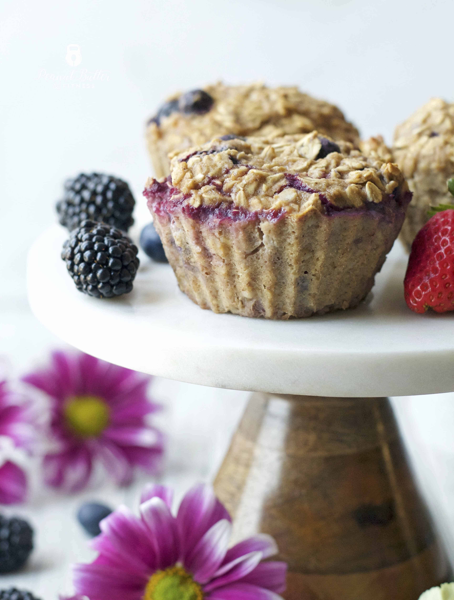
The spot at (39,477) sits 35.0 cm from the camera.
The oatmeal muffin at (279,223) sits 23.4 cm from the camera.
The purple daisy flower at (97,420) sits 35.4 cm from the camera.
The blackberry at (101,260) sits 24.9 cm from the camera.
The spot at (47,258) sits 28.1 cm from the camera.
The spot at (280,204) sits 23.5 cm from the camera.
